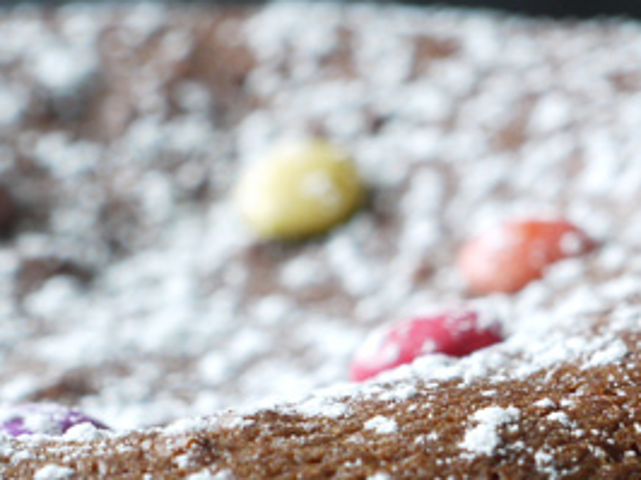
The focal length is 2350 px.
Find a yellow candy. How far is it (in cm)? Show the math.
Position in the image: (300, 191)
Edges: (237, 206), (360, 177)
Apparent size = √((360 - 237)² + (206 - 177)²) = 126 px
Physical size ≈ 1.6 cm
Distance from the camera = focal length · physical size / apparent size = 2350 · 1.6 / 126 = 29.8 cm
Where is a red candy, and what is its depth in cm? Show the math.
Position in the image: (425, 341)
Edges: (353, 360), (492, 324)
Apparent size = √((492 - 353)² + (360 - 324)²) = 144 px
Physical size ≈ 1.4 cm
Distance from the camera = focal length · physical size / apparent size = 2350 · 1.4 / 144 = 22.8 cm
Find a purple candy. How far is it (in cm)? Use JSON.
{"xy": [37, 420], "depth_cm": 21.3}
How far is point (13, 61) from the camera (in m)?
0.315
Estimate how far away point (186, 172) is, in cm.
30.4
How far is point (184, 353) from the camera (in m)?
0.259
